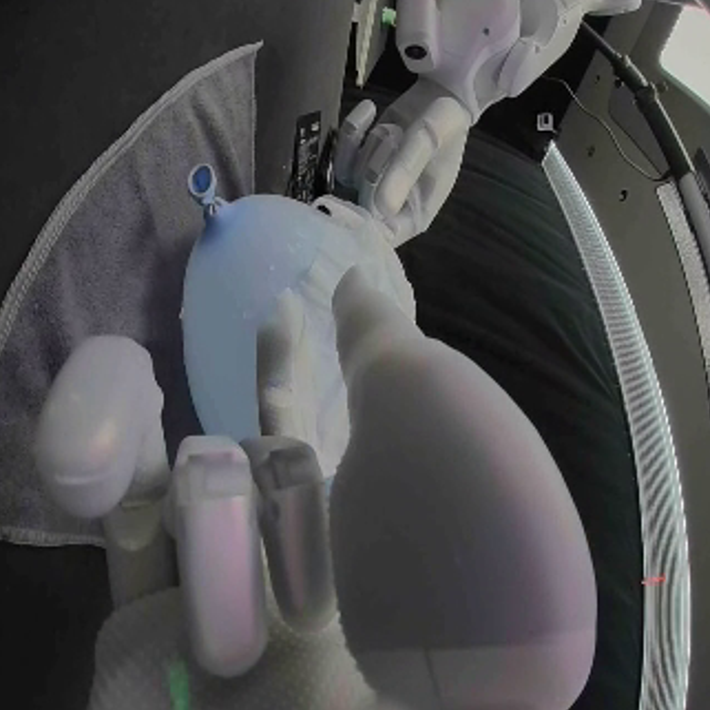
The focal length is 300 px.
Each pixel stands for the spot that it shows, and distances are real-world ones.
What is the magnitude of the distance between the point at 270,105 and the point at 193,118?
146 millimetres

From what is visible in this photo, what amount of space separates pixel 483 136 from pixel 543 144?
552mm

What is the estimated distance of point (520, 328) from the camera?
1.133 metres

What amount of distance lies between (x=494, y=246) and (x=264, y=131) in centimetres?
134.8

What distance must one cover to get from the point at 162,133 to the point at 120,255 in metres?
0.059

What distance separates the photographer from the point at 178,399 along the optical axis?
0.653ft

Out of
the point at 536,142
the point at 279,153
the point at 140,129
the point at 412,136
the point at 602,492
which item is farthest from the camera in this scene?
the point at 536,142

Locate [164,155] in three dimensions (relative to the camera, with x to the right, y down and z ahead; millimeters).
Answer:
(-104, -94, 136)

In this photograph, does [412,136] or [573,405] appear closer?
[412,136]

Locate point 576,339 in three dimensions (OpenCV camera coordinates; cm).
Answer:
(104.5, -9.1, 120.2)

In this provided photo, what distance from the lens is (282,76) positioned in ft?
0.879

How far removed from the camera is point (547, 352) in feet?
3.648

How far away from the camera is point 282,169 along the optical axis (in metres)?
0.347

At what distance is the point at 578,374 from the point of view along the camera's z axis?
1.104 metres

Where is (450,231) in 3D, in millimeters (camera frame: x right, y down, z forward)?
(439, -466, 1319)

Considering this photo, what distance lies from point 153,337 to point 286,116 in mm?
272

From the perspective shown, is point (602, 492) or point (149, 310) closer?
point (149, 310)

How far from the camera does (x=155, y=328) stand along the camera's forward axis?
0.161m

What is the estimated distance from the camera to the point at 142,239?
13.5 cm

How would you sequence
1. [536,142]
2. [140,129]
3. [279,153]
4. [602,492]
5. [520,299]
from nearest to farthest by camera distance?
[140,129]
[279,153]
[602,492]
[520,299]
[536,142]

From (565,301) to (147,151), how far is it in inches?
65.76

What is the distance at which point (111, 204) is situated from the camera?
107 millimetres
